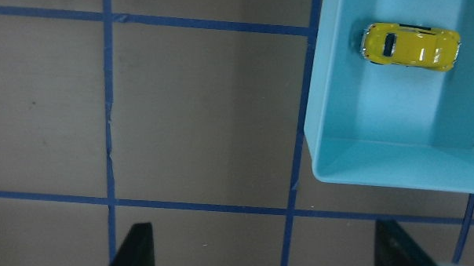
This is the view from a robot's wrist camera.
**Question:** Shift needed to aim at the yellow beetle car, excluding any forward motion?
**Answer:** 6.1 inches to the right, 3.5 inches up

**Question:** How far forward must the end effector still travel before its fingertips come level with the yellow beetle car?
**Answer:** 9.7 inches

